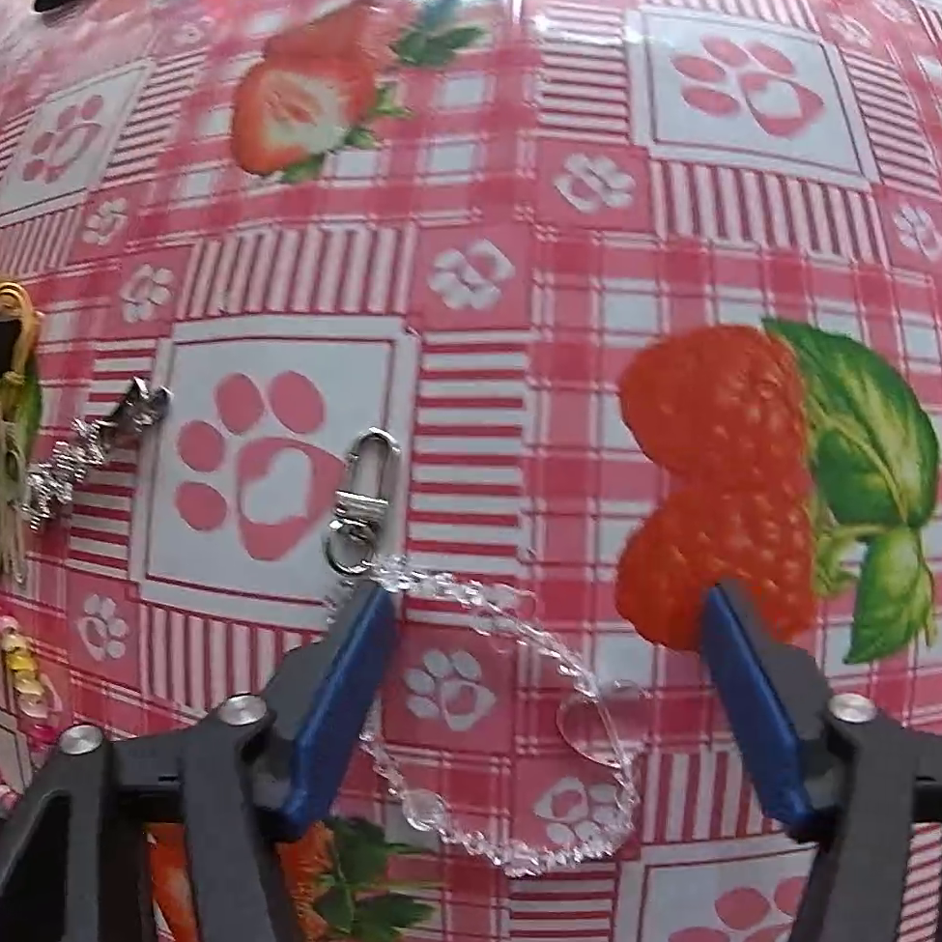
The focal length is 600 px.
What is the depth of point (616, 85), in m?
0.15
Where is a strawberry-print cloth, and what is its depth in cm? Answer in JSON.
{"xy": [654, 76], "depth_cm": 15.2}
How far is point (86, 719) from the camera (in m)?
0.12
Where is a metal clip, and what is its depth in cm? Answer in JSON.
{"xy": [358, 522], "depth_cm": 12.7}
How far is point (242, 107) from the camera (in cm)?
15.3
